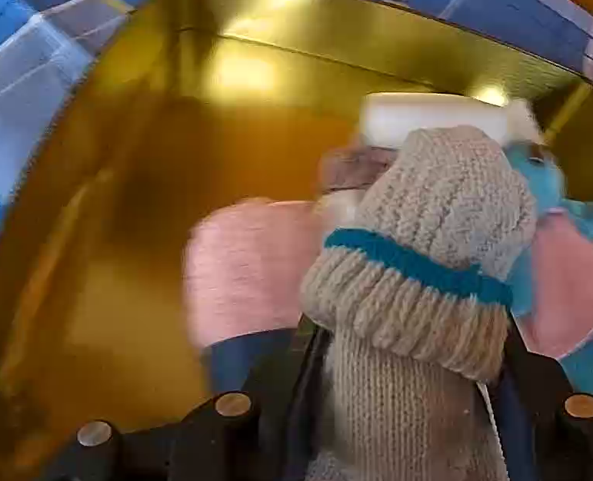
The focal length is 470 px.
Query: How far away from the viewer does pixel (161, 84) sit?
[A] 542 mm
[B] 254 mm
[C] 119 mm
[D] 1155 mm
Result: B
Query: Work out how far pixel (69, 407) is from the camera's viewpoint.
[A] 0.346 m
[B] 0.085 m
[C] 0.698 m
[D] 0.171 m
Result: D
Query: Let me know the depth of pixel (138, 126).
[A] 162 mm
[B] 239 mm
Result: B
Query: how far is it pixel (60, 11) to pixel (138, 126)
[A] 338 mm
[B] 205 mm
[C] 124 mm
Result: C
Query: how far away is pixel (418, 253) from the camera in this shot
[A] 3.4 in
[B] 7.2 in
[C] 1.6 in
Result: A
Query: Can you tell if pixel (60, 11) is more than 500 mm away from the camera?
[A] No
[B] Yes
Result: A
